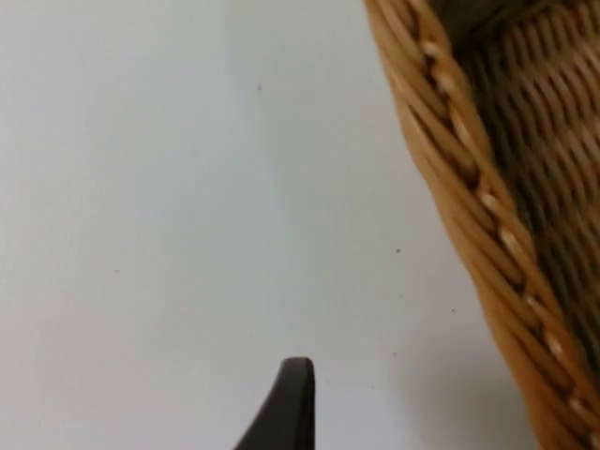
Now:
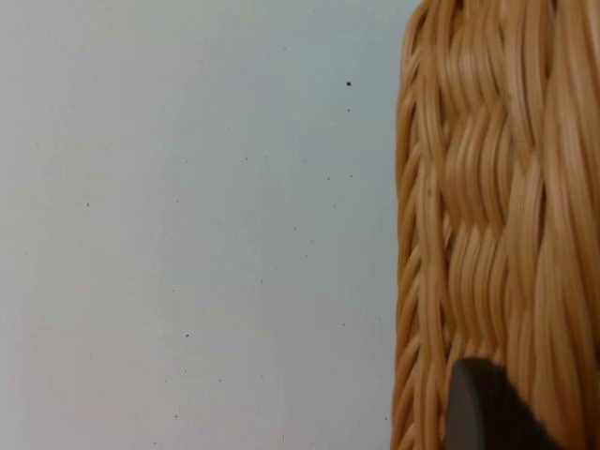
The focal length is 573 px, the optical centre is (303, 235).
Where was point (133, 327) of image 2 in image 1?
[317, 238]
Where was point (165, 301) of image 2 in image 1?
[352, 204]
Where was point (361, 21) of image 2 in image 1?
out of view
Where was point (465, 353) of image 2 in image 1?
moved
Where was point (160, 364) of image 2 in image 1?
[354, 282]
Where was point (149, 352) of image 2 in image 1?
[339, 269]
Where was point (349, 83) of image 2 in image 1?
out of view
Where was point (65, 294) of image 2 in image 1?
[233, 200]
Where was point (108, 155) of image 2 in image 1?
[266, 24]
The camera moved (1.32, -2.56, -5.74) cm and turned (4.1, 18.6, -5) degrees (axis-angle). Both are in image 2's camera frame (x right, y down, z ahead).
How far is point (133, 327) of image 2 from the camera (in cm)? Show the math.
Match in image 1: (317, 238)
Lens distortion: small
Corrected for the turn = (317, 238) rotated by (-4.1, -18.6, 5) degrees = (123, 273)
Parallax in y = 273 - 327 = -54 px
Pixels from centre = 273 - 235 = 38 px
Depth = (focal length * move down - pixels from centre * move ahead) / parallax = (573 * (-2.56) - 38 * (-5.74)) / (-54) = (-1466.88 - (-218.12)) / (-54) = -1248.76 / (-54) = 23.1 cm
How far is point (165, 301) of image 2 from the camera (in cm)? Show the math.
Match in image 1: (352, 204)
Lens distortion: small
Corrected for the turn = (352, 204) rotated by (-4.1, -18.6, 5) degrees = (164, 241)
Parallax in y = 241 - 301 = -60 px
Pixels from centre = 241 - 235 = 6 px
Depth = (focal length * move down - pixels from centre * move ahead) / parallax = (573 * (-2.56) - 6 * (-5.74)) / (-60) = (-1466.88 - (-34.44)) / (-60) = -1432.44 / (-60) = 23.9 cm
